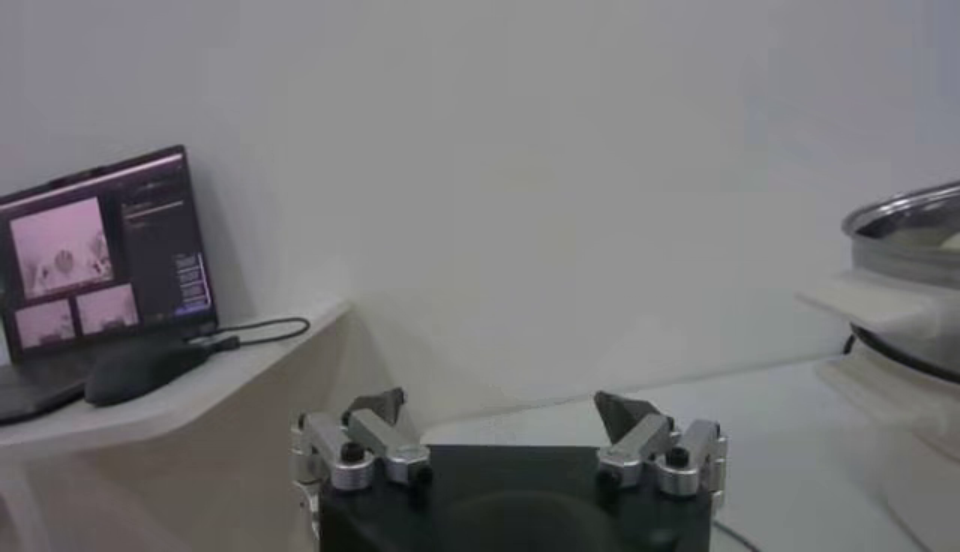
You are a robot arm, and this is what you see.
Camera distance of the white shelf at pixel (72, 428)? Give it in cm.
37.3cm

